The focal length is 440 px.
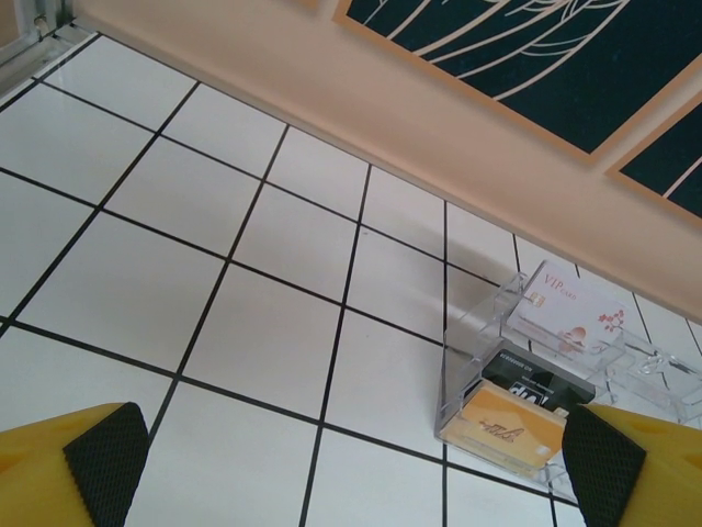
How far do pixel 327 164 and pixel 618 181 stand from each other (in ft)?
1.121

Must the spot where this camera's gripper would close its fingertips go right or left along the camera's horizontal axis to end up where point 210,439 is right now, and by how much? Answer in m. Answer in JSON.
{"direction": "left", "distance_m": 0.085}

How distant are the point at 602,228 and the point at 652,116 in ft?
0.498

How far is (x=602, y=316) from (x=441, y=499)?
0.182 meters

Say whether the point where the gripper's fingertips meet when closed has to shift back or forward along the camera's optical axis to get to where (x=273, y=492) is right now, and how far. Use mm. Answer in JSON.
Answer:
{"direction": "forward", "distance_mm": 165}

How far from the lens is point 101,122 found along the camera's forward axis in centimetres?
36.1

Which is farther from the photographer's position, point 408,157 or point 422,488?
point 408,157

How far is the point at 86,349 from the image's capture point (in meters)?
0.259

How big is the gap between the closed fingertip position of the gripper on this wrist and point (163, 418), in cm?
20.4

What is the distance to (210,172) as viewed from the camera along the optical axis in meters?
0.381

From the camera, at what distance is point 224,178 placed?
1.258ft

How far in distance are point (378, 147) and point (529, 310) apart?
27.4 centimetres

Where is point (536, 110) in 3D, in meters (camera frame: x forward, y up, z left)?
(0.458, 0.165, -0.200)

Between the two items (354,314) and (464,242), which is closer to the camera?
(354,314)

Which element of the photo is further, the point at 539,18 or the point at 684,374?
the point at 684,374

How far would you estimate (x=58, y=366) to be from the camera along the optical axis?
0.812 ft

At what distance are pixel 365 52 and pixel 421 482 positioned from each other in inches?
15.57

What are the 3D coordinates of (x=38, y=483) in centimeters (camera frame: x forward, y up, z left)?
(6.4, -3.2, 4.6)

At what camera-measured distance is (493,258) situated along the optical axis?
1.597 ft

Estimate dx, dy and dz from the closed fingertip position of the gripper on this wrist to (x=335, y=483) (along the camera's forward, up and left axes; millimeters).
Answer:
(183, -105, 10)

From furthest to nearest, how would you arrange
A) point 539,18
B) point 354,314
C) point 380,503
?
point 539,18
point 354,314
point 380,503

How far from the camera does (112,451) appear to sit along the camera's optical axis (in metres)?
0.082

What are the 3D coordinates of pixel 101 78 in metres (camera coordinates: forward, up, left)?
(0.389, 0.170, 0.224)

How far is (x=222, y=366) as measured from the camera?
0.947 ft

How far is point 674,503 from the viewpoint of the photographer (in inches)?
2.50

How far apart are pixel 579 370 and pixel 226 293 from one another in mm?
277

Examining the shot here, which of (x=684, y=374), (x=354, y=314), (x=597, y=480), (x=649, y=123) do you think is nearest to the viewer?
(x=597, y=480)
